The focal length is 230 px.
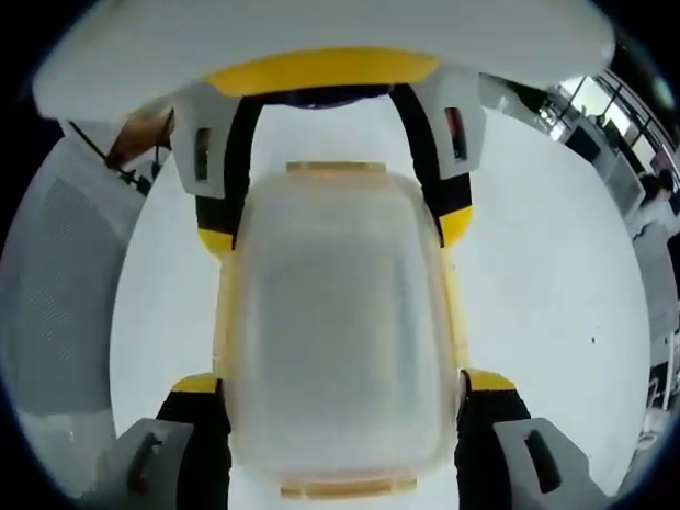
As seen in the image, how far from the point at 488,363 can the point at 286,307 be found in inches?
6.86

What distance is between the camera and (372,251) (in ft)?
0.537

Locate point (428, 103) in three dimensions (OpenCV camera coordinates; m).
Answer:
(0.029, -0.051, 0.062)

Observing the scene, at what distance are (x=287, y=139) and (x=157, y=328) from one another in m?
0.251

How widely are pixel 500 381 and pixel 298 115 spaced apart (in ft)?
1.158

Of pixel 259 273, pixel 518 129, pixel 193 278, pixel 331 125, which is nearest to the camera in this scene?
pixel 259 273

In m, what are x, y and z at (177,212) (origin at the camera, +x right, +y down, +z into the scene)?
(-0.178, -0.049, 0.206)

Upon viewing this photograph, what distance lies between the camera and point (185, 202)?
0.693 ft

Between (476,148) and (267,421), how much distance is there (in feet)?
0.594

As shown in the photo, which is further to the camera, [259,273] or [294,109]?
[294,109]

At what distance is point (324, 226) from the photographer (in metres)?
0.170

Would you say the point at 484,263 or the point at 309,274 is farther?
the point at 484,263

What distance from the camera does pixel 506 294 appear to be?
18.3 cm

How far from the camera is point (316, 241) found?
16.6 cm

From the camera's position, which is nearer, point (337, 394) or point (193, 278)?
point (337, 394)

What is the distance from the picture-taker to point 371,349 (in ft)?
0.447

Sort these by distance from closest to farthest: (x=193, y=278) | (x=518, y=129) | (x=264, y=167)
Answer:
(x=193, y=278) → (x=264, y=167) → (x=518, y=129)

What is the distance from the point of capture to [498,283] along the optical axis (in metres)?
0.188

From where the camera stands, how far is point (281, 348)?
0.134 metres

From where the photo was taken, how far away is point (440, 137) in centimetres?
7.2

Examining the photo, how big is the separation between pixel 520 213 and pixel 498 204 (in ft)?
0.133

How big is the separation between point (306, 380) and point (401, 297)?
82 millimetres

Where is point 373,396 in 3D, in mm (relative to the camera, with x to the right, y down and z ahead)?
(21, 88, 124)
